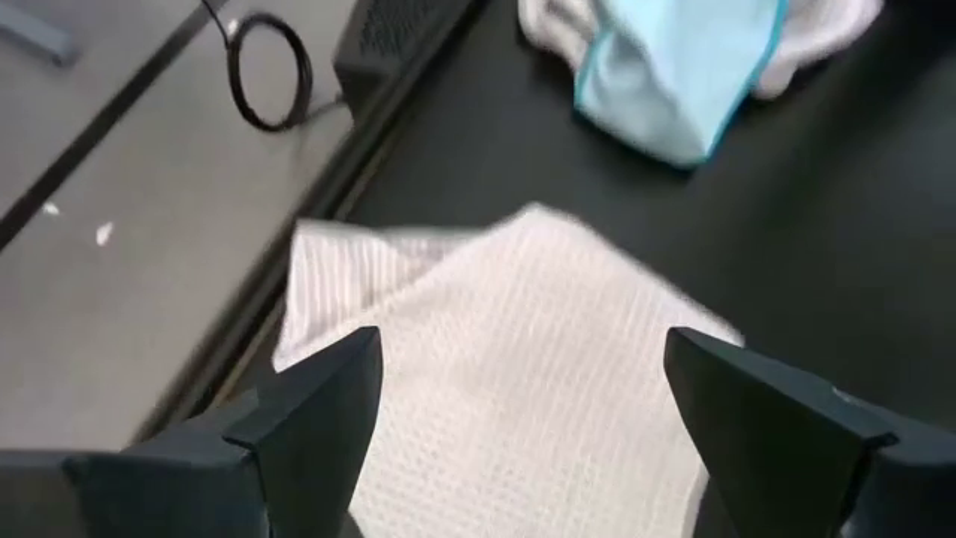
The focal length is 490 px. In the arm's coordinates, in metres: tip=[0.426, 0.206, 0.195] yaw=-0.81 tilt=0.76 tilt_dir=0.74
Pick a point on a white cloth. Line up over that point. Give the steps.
White cloth: pixel (532, 446)
Where the gripper would land: (494, 435)
Gap right in the picture ~ 0.022 m
Gap up in the picture ~ -0.006 m
Picture right, in the arm's axes = (cos(yaw), sin(yaw)) = (cos(-0.81), sin(-0.81)) = (0.689, -0.724)
Picture up, in the arm's axes = (-sin(yaw), cos(yaw)) = (0.724, 0.689)
Move = gap right * picture right + gap up * picture up = 0.022 * (0.689, -0.724) + (-0.006) * (0.724, 0.689) = (0.011, -0.020) m
New position = tip + move = (0.426, 0.206) + (0.011, -0.020) = (0.437, 0.186) m
Distance to move = sqrt(0.011**2 + (-0.020)**2) = 0.023 m
Lined up before the move (within 0.02 m)? 0.023 >= 0.02, so no
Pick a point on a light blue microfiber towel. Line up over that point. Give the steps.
Light blue microfiber towel: pixel (678, 53)
Where the gripper would land: (494, 435)
Gap right in the picture ~ 0.122 m
Gap up in the picture ~ 0.235 m
Picture right, in the arm's axes = (cos(yaw), sin(yaw)) = (cos(-0.81), sin(-0.81)) = (0.689, -0.724)
Picture up, in the arm's axes = (-sin(yaw), cos(yaw)) = (0.724, 0.689)
Move = gap right * picture right + gap up * picture up = 0.122 * (0.689, -0.724) + 0.235 * (0.724, 0.689) = (0.254, 0.074) m
New position = tip + move = (0.426, 0.206) + (0.254, 0.074) = (0.680, 0.280) m
Distance to move = sqrt(0.254**2 + 0.074**2) = 0.265 m
Lined up before the move (within 0.02 m)? 0.265 >= 0.02, so no
